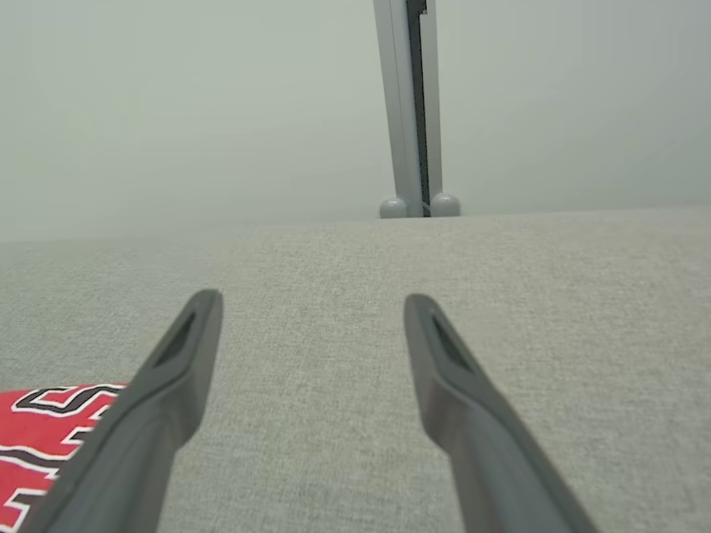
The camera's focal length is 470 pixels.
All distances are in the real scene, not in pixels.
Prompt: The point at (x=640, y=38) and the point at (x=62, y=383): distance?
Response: 24.8in

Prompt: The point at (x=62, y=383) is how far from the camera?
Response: 10.0in

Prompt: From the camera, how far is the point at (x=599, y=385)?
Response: 8.1in

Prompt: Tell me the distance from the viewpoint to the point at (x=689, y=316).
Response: 9.3in

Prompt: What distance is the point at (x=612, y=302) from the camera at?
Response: 9.9in

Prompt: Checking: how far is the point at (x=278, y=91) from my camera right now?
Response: 24.7in

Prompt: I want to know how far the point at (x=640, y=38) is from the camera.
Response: 20.6in

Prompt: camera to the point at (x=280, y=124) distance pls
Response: 25.7in

